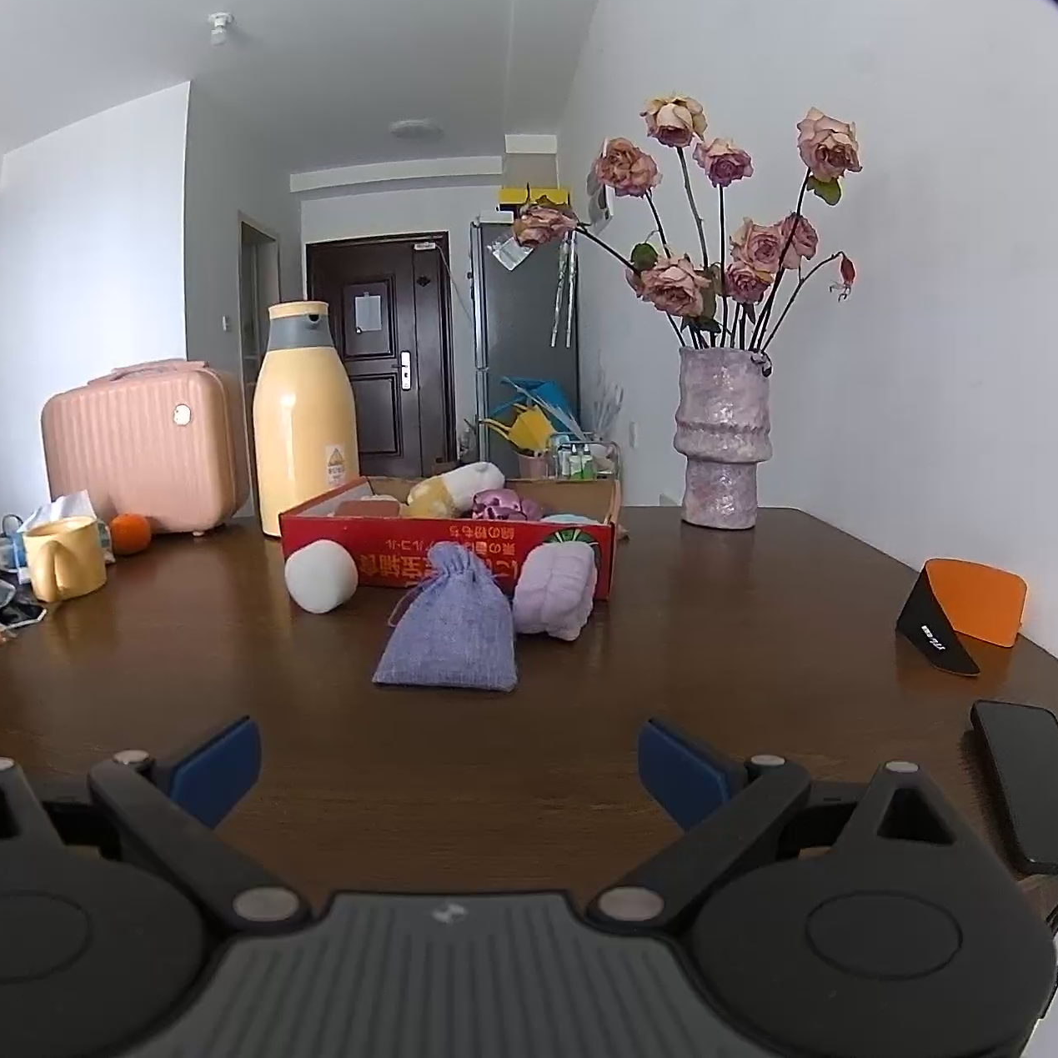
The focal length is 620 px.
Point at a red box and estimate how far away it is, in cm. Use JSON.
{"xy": [378, 561], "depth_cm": 59.4}
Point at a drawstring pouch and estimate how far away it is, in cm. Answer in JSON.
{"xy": [451, 621], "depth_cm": 42.6}
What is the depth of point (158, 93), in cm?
227.7
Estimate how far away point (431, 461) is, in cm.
508.6
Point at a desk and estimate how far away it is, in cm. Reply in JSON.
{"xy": [743, 642], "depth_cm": 45.3}
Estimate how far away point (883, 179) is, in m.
0.526
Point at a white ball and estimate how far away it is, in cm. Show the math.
Position in the image: (322, 577)
Edges: (288, 593), (354, 560)
Apparent span = √((354 − 288)² + (593 − 560)²) = 74 px
Actual span ≈ 6.6 cm
Depth = focal length × actual span ÷ apparent span = 620 × 6.6 ÷ 74 = 55.3 cm
